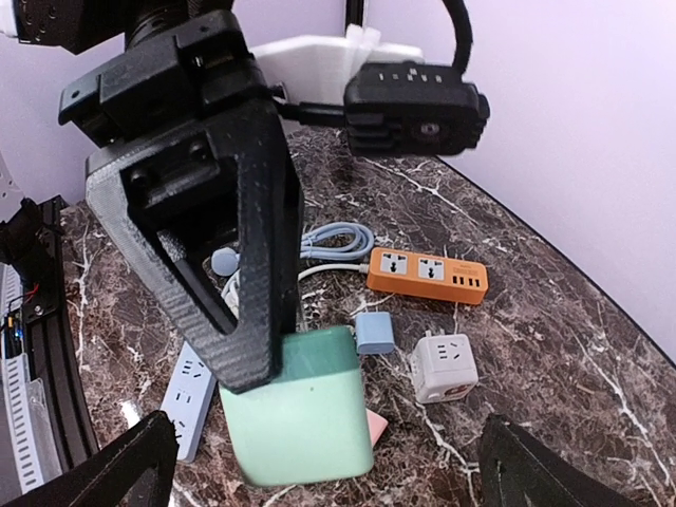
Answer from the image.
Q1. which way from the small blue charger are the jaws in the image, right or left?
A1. left

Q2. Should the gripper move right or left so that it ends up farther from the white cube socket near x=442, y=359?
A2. left

